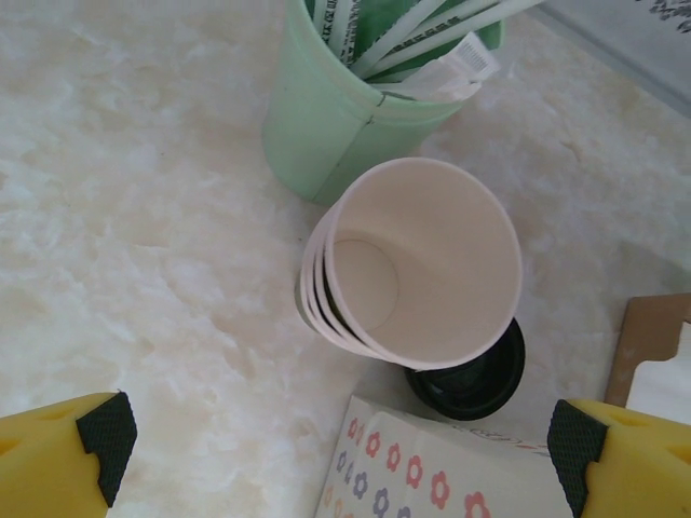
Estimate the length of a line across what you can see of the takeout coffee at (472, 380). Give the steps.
Real size ≈ 8.3 cm
Opposite edges: (424, 402), (525, 356)
Size in the image = √((525 - 424)² + (402 - 356)²) = 111 px
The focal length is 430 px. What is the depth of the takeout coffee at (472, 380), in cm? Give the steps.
Depth = focal length × real size / size in the image = 430 × 8.3 / 111 = 32.2 cm
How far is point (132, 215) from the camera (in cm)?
29.6
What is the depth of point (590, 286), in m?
0.39
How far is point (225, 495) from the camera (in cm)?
28.1
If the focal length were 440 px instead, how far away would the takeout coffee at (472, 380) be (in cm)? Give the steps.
Depth = focal length × real size / size in the image = 440 × 8.3 / 111 = 32.9 cm
